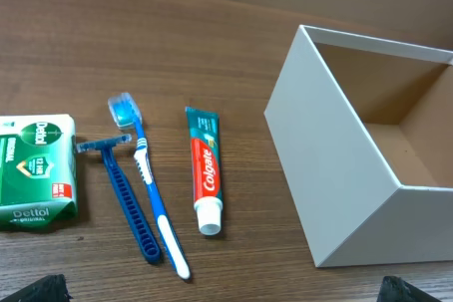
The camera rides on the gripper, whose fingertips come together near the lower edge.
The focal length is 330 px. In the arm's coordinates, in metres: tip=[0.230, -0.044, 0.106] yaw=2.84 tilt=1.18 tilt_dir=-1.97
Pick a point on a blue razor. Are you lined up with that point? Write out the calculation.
Blue razor: pixel (102, 146)
Going straight down, the gripper lands: below the image
Offset right in the image ~ -0.077 m
Offset up in the image ~ 0.154 m
Image right, in the arm's axes = (cos(yaw), sin(yaw)) = (cos(2.84), sin(2.84)) = (-0.955, 0.297)
Image up, in the arm's axes = (-sin(yaw), cos(yaw)) = (-0.297, -0.955)
Move = offset right * image right + offset up * image up = -0.077 * (-0.955, 0.297) + 0.154 * (-0.297, -0.955) = (0.028, -0.170) m
Target = tip + move = (0.230, -0.044) + (0.028, -0.170) = (0.258, -0.214) m
Distance to move = sqrt(0.028**2 + (-0.170)**2) = 0.172 m
Lined up (within 0.02 m)? 0.172 >= 0.02, so no
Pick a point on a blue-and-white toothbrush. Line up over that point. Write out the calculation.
Blue-and-white toothbrush: pixel (125, 111)
Going straight down, the gripper lands: below the image
Offset right in the image ~ -0.070 m
Offset up in the image ~ 0.208 m
Image right, in the arm's axes = (cos(yaw), sin(yaw)) = (cos(2.84), sin(2.84)) = (-0.955, 0.297)
Image up, in the arm's axes = (-sin(yaw), cos(yaw)) = (-0.297, -0.955)
Move = offset right * image right + offset up * image up = -0.070 * (-0.955, 0.297) + 0.208 * (-0.297, -0.955) = (0.005, -0.219) m
Target = tip + move = (0.230, -0.044) + (0.005, -0.219) = (0.235, -0.263) m
Distance to move = sqrt(0.005**2 + (-0.219)**2) = 0.219 m
Lined up before moving (within 0.02 m)? 0.219 >= 0.02, so no
